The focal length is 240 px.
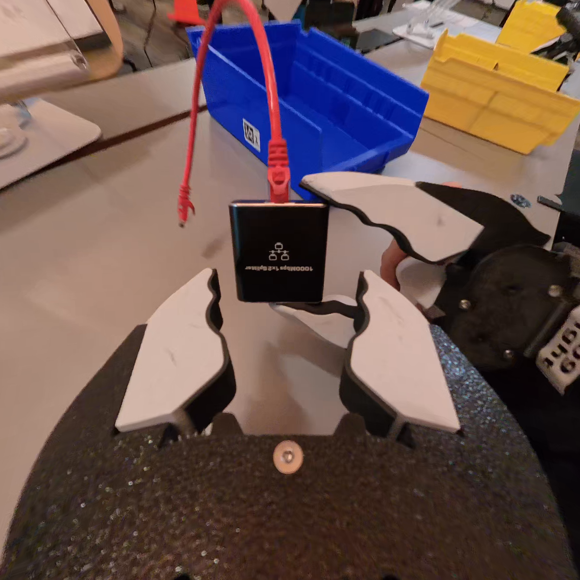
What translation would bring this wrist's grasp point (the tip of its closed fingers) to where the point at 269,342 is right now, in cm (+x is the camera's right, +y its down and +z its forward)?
(-2.0, 6.2, 9.5)

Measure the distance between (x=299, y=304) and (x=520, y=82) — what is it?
629 mm

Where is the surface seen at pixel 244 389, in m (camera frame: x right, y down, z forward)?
(-0.040, 0.087, 0.214)

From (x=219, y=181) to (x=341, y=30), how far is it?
0.610 metres

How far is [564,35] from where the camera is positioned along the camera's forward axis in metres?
0.779

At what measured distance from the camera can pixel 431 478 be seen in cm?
4.6

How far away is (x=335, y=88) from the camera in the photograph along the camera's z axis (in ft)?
1.388

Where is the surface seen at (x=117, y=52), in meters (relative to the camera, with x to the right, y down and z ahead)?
(-0.205, -0.283, 0.290)

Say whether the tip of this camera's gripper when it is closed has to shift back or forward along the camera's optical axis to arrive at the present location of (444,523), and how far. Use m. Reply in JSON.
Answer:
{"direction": "back", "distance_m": 0.102}

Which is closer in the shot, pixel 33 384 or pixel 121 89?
pixel 33 384

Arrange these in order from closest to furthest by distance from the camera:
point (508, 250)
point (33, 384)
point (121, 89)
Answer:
point (508, 250)
point (33, 384)
point (121, 89)

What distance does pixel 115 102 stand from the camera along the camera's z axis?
0.408 meters

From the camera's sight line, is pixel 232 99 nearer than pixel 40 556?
No

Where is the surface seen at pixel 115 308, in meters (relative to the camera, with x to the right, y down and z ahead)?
(-0.169, 0.018, 0.235)

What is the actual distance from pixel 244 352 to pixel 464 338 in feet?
0.565

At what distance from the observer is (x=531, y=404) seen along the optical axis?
211mm

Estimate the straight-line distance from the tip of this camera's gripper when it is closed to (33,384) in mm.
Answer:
229

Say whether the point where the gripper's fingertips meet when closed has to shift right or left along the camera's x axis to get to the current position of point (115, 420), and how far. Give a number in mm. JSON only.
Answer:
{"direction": "left", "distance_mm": 42}

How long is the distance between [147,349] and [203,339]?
1.7cm

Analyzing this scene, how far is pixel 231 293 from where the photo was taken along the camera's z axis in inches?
10.21

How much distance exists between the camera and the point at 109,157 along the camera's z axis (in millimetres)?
340

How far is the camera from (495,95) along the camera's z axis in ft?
1.528

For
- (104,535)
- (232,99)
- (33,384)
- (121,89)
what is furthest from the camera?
(121,89)

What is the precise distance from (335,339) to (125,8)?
409.6cm

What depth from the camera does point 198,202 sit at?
0.319 metres

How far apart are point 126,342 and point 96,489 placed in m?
0.042

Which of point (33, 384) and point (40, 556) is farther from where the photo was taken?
point (33, 384)
